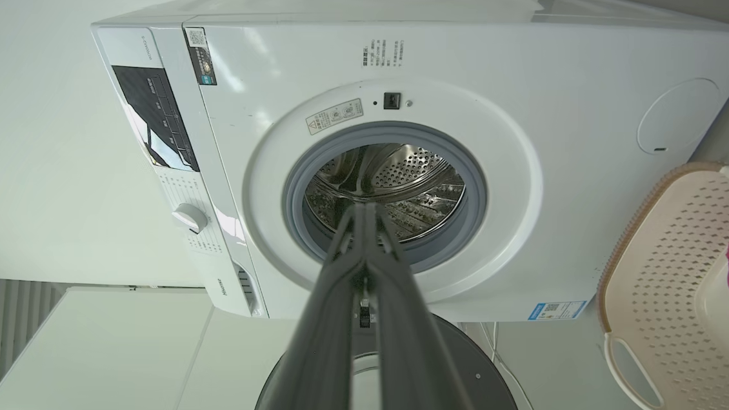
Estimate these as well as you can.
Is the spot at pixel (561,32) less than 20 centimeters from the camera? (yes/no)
no
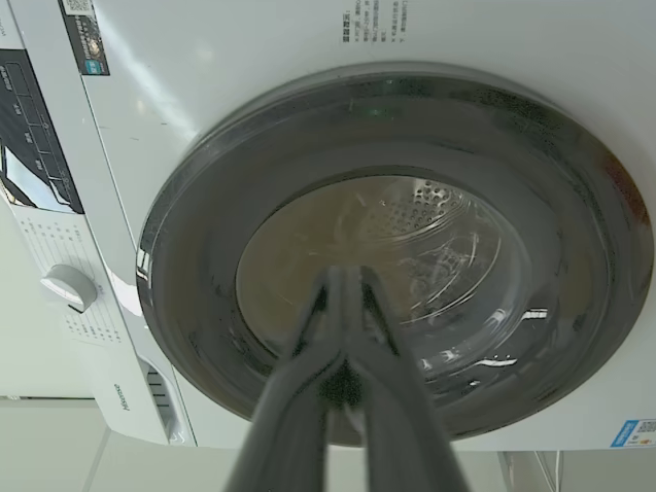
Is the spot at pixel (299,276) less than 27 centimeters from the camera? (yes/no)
no
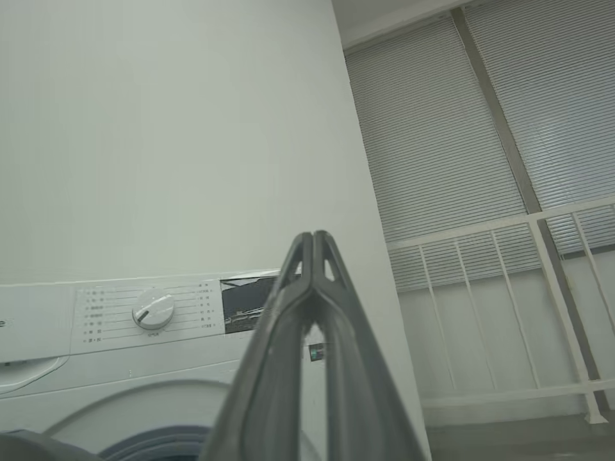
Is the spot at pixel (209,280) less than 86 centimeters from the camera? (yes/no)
yes
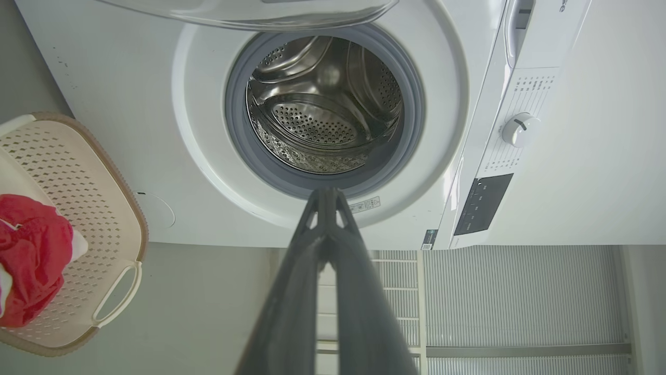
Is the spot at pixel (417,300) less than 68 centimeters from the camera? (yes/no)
no
